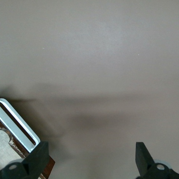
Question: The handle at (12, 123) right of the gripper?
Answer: no

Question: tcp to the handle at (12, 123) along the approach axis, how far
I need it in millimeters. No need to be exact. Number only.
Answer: 220

